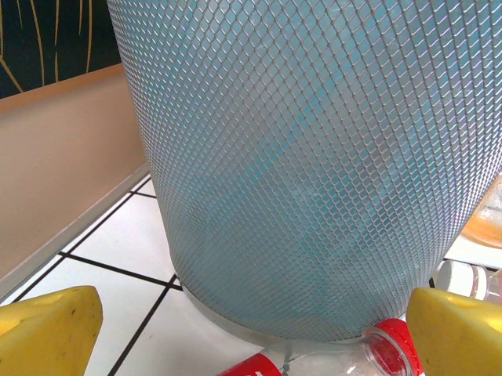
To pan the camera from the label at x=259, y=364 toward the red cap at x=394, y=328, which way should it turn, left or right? Right
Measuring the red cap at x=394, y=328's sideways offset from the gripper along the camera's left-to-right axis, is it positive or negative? Positive
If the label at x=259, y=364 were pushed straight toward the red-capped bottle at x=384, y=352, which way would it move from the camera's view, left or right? Right
